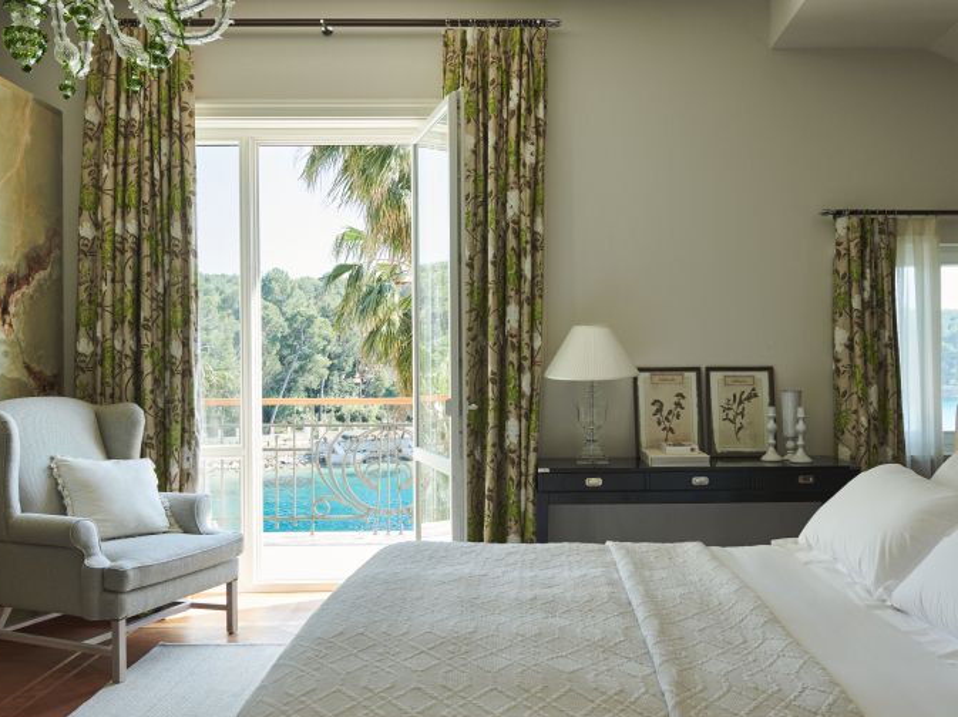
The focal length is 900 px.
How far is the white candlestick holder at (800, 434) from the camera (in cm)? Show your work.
Opposite edges: (798, 407), (806, 463)
Actual size ≈ 26.1 cm
Size in the image = √((806 - 798)² + (463 - 407)²) = 57 px
Depth = focal length · actual size / size in the image = 900 · 26.1 / 57 = 412.1 cm
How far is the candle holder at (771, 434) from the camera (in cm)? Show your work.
Opposite edges: (774, 406), (769, 462)
Actual size ≈ 25.9 cm
Size in the image = √((774 - 769)² + (462 - 406)²) = 56 px
Depth = focal length · actual size / size in the image = 900 · 25.9 / 56 = 416.2 cm
